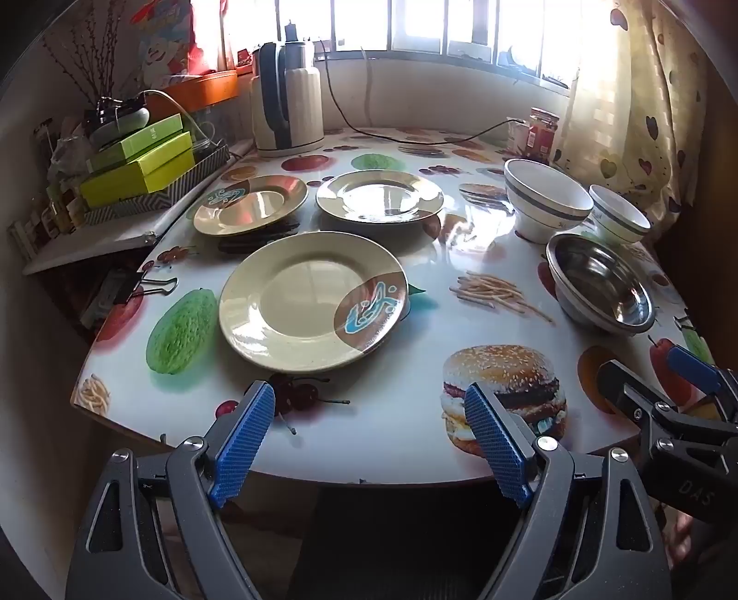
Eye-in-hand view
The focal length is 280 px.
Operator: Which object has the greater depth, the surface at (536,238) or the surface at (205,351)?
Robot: the surface at (536,238)
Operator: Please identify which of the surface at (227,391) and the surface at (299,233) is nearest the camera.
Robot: the surface at (227,391)
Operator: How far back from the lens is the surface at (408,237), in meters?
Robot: 0.278 meters
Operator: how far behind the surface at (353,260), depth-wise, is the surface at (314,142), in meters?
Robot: 0.238 meters
